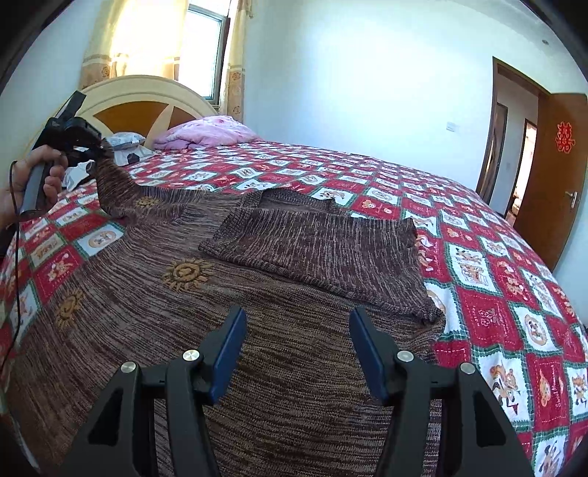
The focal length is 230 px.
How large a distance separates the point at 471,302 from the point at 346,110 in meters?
2.184

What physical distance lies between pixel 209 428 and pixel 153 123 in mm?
1596

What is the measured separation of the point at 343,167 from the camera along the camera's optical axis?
786 mm

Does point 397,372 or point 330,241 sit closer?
point 397,372

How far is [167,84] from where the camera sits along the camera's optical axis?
0.989 m

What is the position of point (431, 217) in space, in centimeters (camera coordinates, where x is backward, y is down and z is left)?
(-41.4, -7.6, -28.6)

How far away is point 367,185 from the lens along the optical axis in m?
0.551

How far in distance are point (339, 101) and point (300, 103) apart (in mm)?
391

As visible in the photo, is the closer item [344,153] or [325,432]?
[325,432]

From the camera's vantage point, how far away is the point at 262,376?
130mm

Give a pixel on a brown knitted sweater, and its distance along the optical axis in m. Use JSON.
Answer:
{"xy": [154, 316], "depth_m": 0.158}

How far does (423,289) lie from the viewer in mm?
200

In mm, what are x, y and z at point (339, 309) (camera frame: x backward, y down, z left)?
(-186, 49, -37)

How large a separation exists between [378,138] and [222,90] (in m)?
1.484

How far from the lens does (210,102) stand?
1.500 m

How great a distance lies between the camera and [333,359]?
144 mm

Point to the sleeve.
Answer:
(114, 187)

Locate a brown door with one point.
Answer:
(555,173)

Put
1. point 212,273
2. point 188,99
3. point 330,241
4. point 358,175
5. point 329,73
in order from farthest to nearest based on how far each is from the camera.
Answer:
point 329,73
point 188,99
point 358,175
point 330,241
point 212,273

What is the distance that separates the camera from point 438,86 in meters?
1.362
